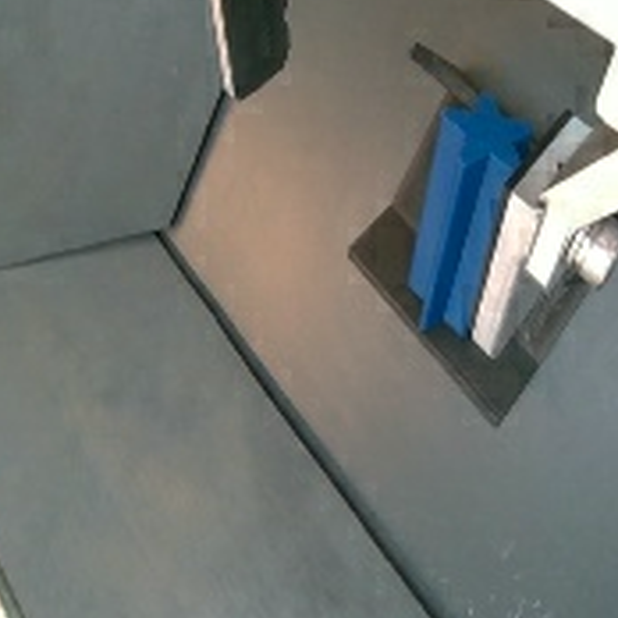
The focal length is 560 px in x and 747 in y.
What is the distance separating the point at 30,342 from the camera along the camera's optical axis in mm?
456

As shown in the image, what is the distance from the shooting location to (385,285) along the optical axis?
0.337 m

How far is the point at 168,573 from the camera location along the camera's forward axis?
15.36 inches

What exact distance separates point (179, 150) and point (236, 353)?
0.131 metres

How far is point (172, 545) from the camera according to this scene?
39.7 centimetres

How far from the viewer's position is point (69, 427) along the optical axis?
0.429 metres

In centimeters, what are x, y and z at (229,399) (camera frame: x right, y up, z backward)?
(-6.1, -5.2, -43.2)

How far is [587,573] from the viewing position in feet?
1.059

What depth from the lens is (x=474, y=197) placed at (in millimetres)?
258

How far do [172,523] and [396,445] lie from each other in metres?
0.164

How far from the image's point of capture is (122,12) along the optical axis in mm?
400

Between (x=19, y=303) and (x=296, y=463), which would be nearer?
(x=296, y=463)

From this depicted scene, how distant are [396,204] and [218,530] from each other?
8.31 inches

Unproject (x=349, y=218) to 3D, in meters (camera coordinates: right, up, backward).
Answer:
(0.029, 0.048, -0.386)

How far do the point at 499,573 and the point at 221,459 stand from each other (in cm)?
20.1

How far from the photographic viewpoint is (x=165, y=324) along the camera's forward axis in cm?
45.7

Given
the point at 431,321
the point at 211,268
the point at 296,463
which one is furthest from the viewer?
the point at 211,268

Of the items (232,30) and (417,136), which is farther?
(417,136)

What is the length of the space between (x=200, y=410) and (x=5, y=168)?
0.698 ft

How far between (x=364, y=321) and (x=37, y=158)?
27.6cm

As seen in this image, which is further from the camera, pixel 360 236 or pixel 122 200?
pixel 122 200

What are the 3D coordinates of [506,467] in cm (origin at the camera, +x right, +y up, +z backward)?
(12.4, -7.4, -34.4)

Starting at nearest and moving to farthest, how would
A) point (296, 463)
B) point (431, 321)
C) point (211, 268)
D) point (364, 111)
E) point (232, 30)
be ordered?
point (232, 30), point (431, 321), point (364, 111), point (296, 463), point (211, 268)
